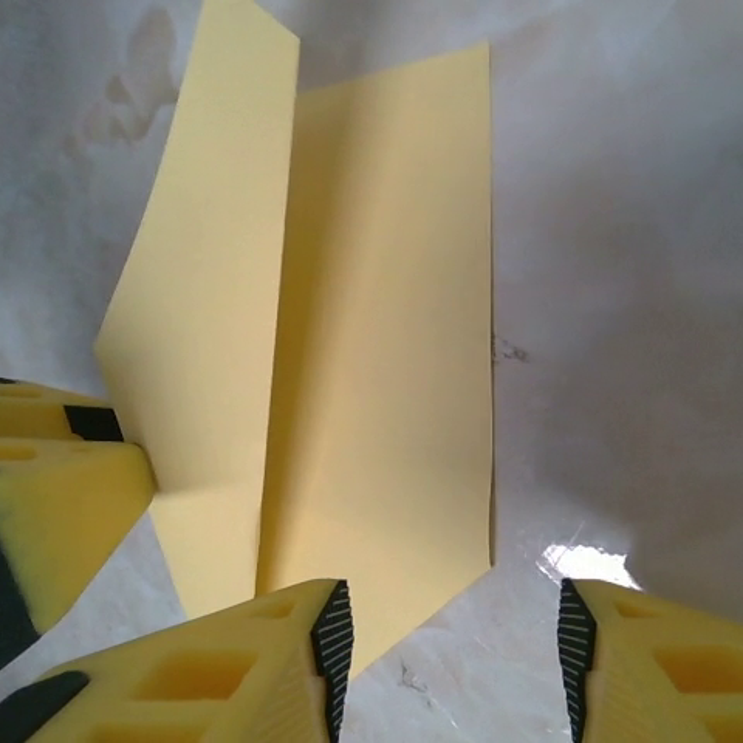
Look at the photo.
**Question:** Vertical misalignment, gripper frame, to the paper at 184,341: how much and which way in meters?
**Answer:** 0.022 up

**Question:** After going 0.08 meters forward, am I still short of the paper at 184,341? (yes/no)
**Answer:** No.

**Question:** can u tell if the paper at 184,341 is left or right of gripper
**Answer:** left

